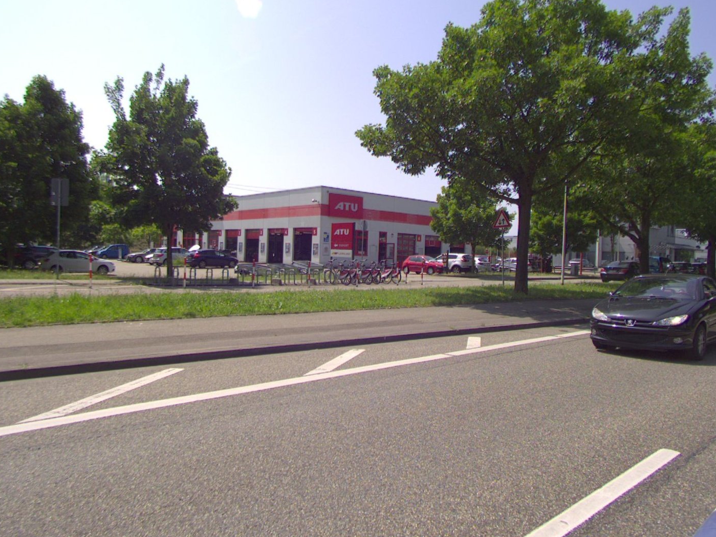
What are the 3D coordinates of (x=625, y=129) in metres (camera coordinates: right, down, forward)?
(8.31, -4.18, 16.39)

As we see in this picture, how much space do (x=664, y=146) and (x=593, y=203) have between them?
336 inches

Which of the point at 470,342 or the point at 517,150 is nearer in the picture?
the point at 470,342

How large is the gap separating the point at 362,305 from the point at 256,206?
41.2 metres

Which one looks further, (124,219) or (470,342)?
(124,219)

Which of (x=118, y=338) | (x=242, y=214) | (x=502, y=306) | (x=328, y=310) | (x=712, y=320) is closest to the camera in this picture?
(x=118, y=338)

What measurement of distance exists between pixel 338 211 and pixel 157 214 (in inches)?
1072

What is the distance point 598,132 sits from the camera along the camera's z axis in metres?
17.6

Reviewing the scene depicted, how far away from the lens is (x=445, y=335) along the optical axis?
421 inches

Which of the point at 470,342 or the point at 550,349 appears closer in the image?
the point at 550,349

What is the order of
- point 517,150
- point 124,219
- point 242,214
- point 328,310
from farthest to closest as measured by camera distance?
point 242,214, point 124,219, point 517,150, point 328,310

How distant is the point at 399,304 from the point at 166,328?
6.93m

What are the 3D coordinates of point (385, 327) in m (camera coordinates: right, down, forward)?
(0.55, 1.17, 10.59)

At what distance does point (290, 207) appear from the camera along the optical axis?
47935mm

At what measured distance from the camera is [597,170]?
19868 millimetres

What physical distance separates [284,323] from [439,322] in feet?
11.5

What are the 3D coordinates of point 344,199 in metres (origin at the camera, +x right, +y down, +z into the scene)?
(-1.31, -5.99, 46.06)

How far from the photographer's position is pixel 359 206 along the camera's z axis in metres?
47.4

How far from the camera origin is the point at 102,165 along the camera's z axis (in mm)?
19959

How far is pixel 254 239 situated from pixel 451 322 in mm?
48149

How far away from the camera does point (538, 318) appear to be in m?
13.1

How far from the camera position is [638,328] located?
889 centimetres

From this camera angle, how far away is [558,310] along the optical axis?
1528 cm
